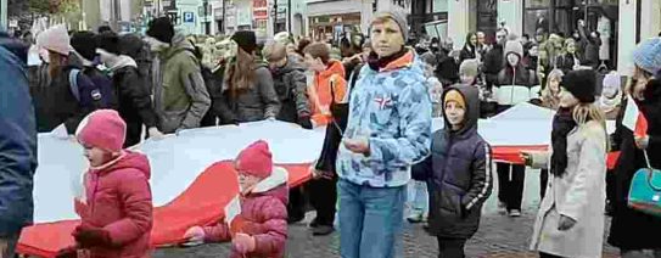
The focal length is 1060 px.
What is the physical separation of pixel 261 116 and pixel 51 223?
3.56 metres

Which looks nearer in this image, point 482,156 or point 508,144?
point 482,156

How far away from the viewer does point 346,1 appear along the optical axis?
48.3 metres

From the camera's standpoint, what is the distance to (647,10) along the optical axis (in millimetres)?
27409

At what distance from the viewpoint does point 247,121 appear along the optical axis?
32.5 ft

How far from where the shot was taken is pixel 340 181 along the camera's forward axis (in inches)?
233

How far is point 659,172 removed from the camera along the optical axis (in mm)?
6498

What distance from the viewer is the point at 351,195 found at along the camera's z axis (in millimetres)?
5847

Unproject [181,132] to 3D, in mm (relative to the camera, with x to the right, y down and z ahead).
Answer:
(-1241, 25, 8932)

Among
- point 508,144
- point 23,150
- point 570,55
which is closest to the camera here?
point 23,150

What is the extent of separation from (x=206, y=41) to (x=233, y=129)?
7244mm

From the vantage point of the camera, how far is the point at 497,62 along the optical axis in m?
17.8

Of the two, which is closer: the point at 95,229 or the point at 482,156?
the point at 95,229

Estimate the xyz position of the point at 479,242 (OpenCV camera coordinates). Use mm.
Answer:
(1286, 986, 9181)

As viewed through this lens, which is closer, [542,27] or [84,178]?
[84,178]

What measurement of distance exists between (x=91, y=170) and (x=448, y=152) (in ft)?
7.14

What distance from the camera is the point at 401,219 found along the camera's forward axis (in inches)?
232

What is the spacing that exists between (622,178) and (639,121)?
0.38 metres

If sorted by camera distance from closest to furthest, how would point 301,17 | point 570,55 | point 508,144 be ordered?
1. point 508,144
2. point 570,55
3. point 301,17

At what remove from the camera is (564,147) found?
20.9 feet

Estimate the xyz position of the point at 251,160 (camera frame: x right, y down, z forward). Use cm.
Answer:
(-43, 17, 586)

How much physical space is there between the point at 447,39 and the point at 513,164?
28.0 m

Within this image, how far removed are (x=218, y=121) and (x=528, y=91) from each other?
5.51 meters
